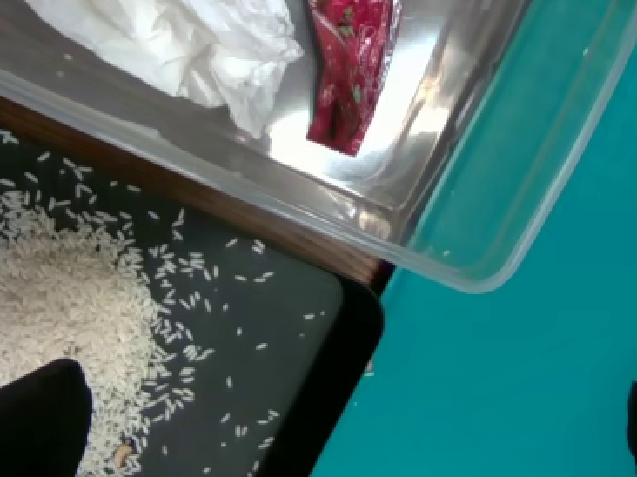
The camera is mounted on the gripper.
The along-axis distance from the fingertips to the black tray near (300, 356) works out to 17.7 centimetres.
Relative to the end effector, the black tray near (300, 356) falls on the left.
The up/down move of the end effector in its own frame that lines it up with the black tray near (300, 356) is 15.3 centimetres down.
